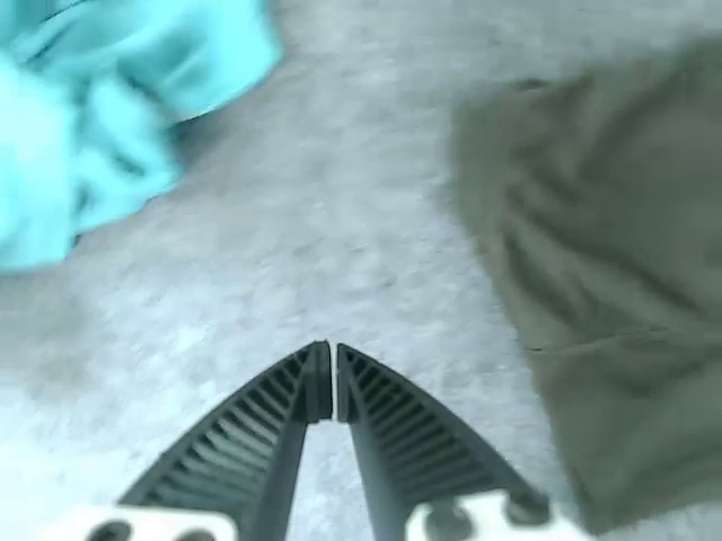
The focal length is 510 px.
Determine whether the spot at <379, 165> is positioned at a distance of less than 20 inches from the camera. (yes/no)

yes

What's the distance from my viewpoint to the spot at <94, 216> (inches)? Roughly is fine.

About 10 inches.

Would you say the spot at <537, 273> sits under 6 inches away from the camera? (yes/no)

no

How distant is the spot at <241, 123> from the spot at <698, 268> (inches)? Roughly is fine.

About 9 inches apart.

What's the distance to the spot at <537, 322> from the camera position (inches)? Roughly is fine.

10 inches, roughly.

Measure how far the spot at <94, 216> and the spot at <369, 63> are from each other. Measure in inches. Roughly is fine.

Roughly 6 inches in a straight line.

